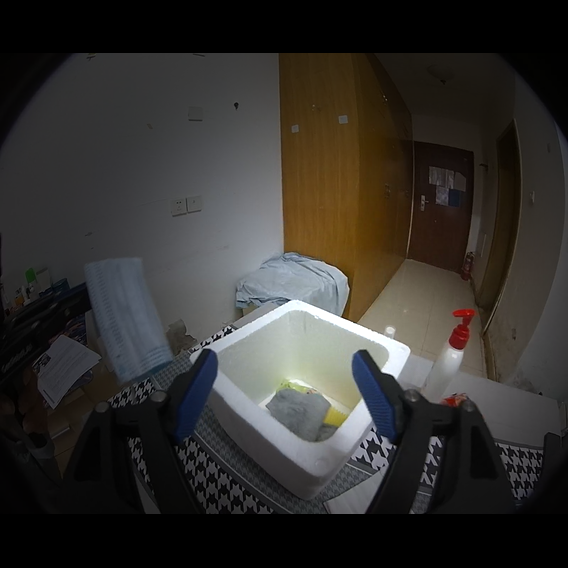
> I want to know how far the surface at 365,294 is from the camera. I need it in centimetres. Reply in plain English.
173.1 cm.
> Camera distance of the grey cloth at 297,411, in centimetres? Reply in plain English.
Roughly 24.4 cm.
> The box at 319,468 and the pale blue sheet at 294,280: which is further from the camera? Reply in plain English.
I think the pale blue sheet.
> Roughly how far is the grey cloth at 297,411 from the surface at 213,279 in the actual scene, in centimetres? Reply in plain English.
It comes to 111.1 cm.
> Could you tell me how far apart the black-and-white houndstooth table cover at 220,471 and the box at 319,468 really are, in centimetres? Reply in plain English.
Roughly 20.2 cm in a straight line.
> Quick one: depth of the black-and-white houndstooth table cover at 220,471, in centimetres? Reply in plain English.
About 21.5 cm from the camera.
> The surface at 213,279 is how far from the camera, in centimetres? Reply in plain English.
It's roughly 123.6 cm from the lens.
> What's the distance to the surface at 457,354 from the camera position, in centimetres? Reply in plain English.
The surface at 457,354 sits about 20.9 cm away.
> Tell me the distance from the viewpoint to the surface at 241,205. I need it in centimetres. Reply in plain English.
The depth is 123.0 cm.
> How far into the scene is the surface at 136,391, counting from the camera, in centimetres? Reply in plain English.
Maybe 32.6 cm.
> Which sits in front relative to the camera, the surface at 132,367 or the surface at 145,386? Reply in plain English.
I'd say the surface at 132,367.
